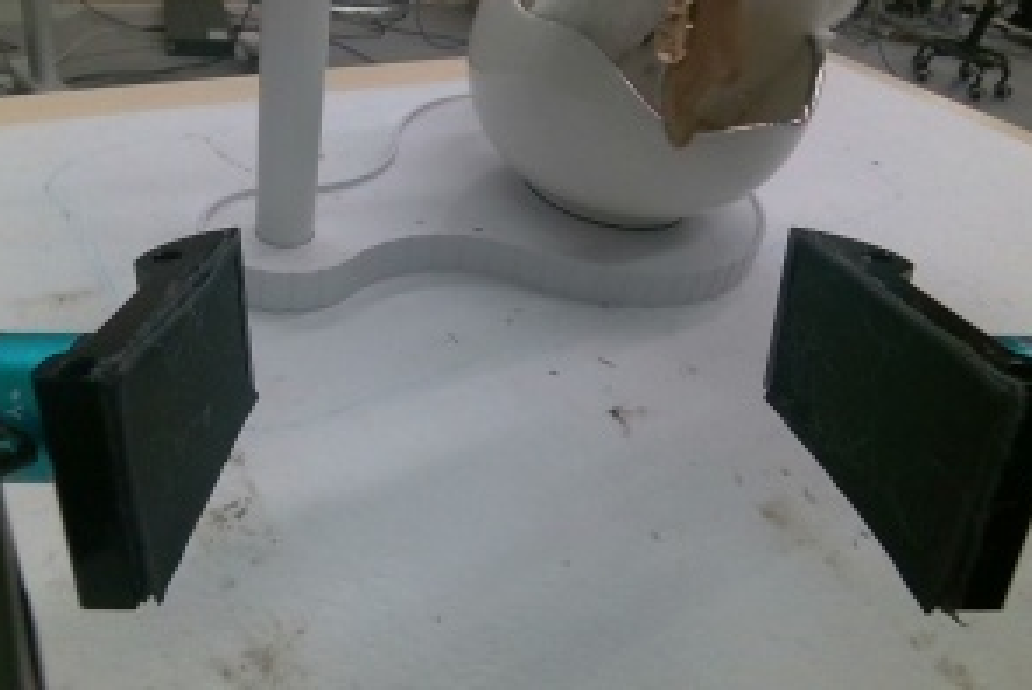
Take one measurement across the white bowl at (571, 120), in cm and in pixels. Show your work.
Real size ≈ 12.4 cm
Edge pixels: (481, 1), (769, 175)
Size in pixels = √((769 - 481)² + (175 - 1)²) = 336 px
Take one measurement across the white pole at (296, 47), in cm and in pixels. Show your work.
Real size ≈ 1.9 cm
Edge pixels: (264, 45), (326, 50)
Size in pixels = √((326 - 264)² + (50 - 45)²) = 62 px
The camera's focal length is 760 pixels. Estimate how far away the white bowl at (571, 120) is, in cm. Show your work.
Depth = focal length × real size / size in pixels = 760 × 12.4 / 336 = 28.0 cm
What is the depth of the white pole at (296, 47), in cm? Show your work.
Depth = focal length × real size / size in pixels = 760 × 1.9 / 62 = 23.3 cm
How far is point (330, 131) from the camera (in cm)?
35.1
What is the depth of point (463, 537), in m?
0.19
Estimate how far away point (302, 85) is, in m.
0.23
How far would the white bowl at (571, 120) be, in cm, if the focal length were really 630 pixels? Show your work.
Depth = focal length × real size / size in pixels = 630 × 12.4 / 336 = 23.2 cm
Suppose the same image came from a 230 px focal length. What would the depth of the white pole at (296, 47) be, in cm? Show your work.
Depth = focal length × real size / size in pixels = 230 × 1.9 / 62 = 7.0 cm
